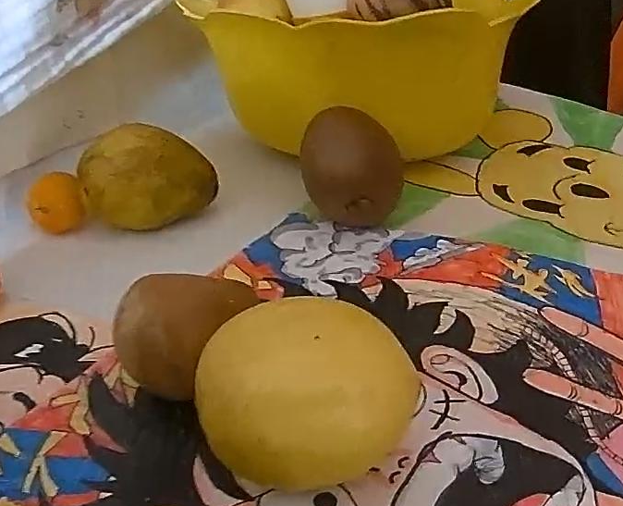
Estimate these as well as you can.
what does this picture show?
it shows an assortment of fruit-like objects and a yellow bowl on a table with cartoon artwork on it.
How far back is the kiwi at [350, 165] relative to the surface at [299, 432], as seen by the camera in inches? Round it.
Looks like 6 inches.
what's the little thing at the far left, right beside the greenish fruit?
it's a small round orange fruit, like a little citrus.
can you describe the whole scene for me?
several fruits, or things that look like fruit, are sitting on a pale table partly covered with colorful cartoon drawings. there's a large round yellow one in front, brown egg-shaped ones nearby, and a small orange one next to a greenish-yellow one on the left. a yellow bowl with a wavy rim stands at the back with more items inside.
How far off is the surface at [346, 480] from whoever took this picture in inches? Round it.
It's about 7 inches away.
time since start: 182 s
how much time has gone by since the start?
182 seconds
